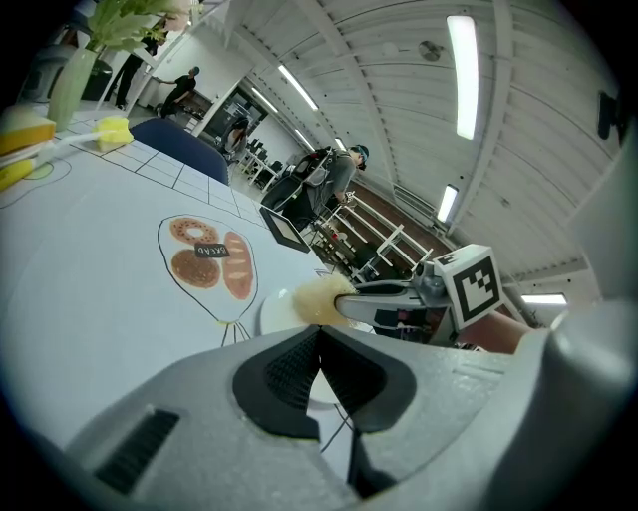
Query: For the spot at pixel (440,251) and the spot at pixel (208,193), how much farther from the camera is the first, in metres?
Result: Around 3.0 metres
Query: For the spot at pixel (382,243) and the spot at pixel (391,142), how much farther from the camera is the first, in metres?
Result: Around 1.3 metres
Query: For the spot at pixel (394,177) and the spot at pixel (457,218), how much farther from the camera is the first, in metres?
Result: Around 1.0 metres
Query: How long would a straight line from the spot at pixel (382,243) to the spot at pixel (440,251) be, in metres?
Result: Around 1.6 metres
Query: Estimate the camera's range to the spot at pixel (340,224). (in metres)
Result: Around 4.1 metres
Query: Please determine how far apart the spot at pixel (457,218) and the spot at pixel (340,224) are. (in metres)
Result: Around 2.9 metres
